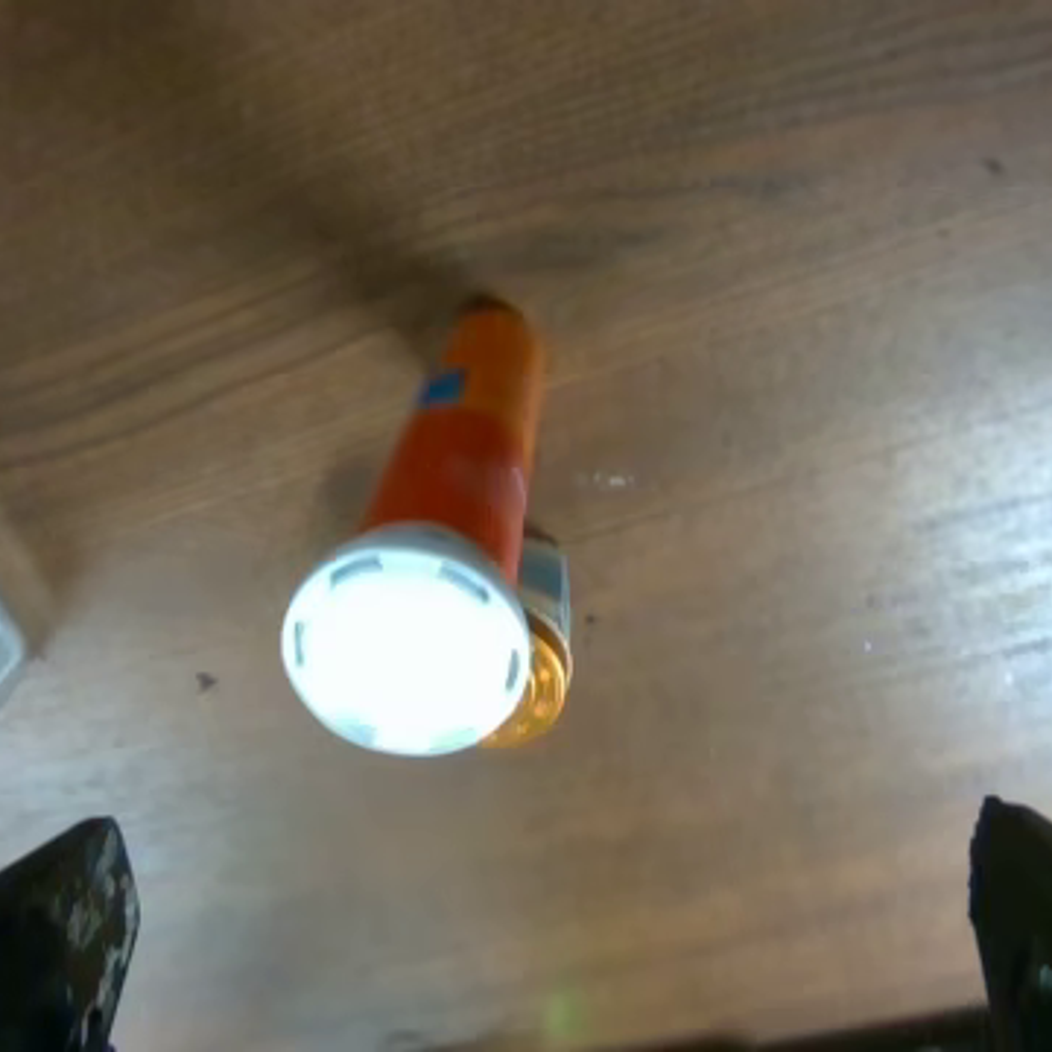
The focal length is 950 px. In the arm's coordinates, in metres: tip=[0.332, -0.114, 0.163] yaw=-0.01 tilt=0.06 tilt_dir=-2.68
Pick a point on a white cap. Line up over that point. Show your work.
White cap: at (401, 623)
Spot straight below the gripper: (530, 663)
Error right in the picture ≈ -0.017 m
Error up in the picture ≈ 0.006 m
Picture right, in the arm's axes = (cos(yaw), sin(yaw)) = (cos(-0.01), sin(-0.01)) = (1.000, -0.010)
Picture up, in the arm's axes = (-sin(yaw), cos(yaw)) = (0.010, 1.000)
Move = error right × picture right + error up × picture up = -0.017 × (1.000, -0.010) + 0.006 × (0.010, 1.000) = (-0.017, 0.006) m
New position = tip + move = (0.332, -0.114) + (-0.017, 0.006) = (0.315, -0.108) m
Distance to move = √((-0.017)² + 0.006²) = 0.018 m
Lined up before the move (within 0.02 m)? 0.018 < 0.02, so yes
